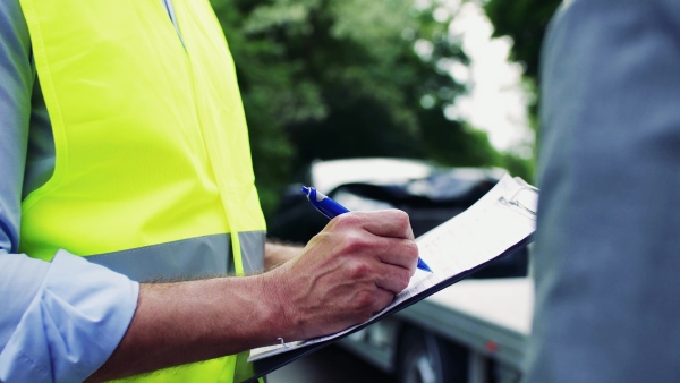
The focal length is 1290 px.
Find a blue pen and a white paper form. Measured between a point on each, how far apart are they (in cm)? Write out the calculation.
Blue pen: pixel (337, 211), depth: about 112.1 cm
White paper form: pixel (457, 246), depth: about 112.2 cm
Difference in the image plane: about 10.9 cm
Depth difference = 112.2 - 112.1 = 0.1 cm
Distance = sqrt(difference in the image plane^2 + depth difference^2) = sqrt(10.9^2 + 0.1^2) = 10.9 cm
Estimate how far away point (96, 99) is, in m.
1.047
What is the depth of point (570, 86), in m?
0.747
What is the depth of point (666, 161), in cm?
71.8
